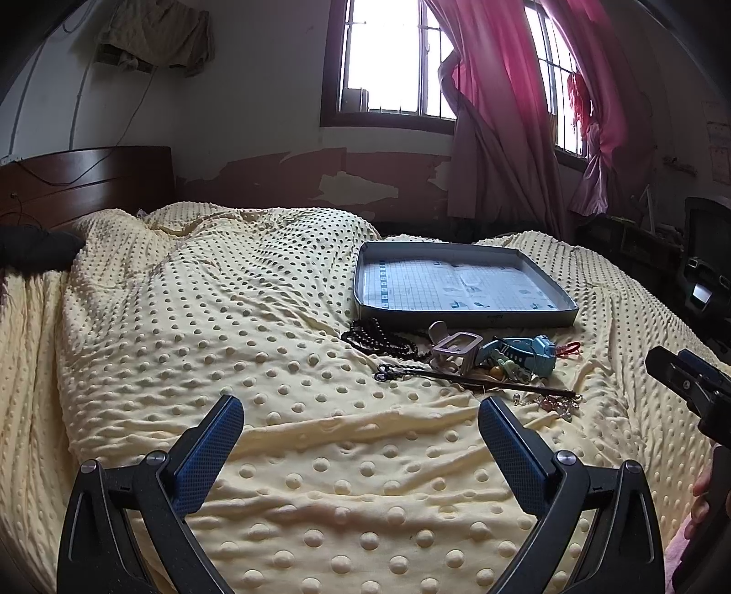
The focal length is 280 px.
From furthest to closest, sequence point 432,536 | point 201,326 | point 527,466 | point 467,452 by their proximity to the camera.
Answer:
point 201,326, point 467,452, point 432,536, point 527,466

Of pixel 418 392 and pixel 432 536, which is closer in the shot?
pixel 432 536

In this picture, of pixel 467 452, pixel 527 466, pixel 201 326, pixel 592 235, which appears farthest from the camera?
pixel 592 235

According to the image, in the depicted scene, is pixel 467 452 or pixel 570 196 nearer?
pixel 467 452

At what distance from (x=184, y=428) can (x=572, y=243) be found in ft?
5.411

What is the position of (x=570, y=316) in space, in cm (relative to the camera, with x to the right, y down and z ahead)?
(32.1, -0.2, 34.4)

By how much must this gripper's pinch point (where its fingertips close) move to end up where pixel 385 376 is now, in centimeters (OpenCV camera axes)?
(2.2, 1.9, 12.5)

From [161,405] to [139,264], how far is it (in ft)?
1.471

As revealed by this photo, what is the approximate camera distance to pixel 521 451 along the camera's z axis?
0.072 meters

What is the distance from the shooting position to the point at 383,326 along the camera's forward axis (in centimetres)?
35.8

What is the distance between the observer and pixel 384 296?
1.424 feet

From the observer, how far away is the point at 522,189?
109.1 centimetres

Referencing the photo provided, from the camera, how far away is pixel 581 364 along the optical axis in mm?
264

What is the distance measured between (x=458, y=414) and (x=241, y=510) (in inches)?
6.72

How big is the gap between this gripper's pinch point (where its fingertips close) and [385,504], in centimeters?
7.4

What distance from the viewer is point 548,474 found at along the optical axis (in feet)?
0.188

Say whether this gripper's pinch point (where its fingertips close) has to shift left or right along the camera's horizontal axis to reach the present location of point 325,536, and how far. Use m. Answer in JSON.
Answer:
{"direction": "left", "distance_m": 0.019}

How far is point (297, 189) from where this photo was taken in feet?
4.153

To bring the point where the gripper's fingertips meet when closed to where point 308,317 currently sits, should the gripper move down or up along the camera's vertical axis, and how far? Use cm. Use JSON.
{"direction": "up", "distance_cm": 3.6}

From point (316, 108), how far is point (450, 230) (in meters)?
0.885

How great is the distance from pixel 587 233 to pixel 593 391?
1.377m

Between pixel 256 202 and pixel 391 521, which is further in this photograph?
pixel 256 202

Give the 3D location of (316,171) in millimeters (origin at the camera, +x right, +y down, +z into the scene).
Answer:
(-217, -714, 1222)

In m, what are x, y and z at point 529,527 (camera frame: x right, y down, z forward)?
(0.100, 0.125, 0.110)

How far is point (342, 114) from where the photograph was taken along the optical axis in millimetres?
1085

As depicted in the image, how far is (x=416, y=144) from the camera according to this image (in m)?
1.132

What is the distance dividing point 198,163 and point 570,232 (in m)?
2.014
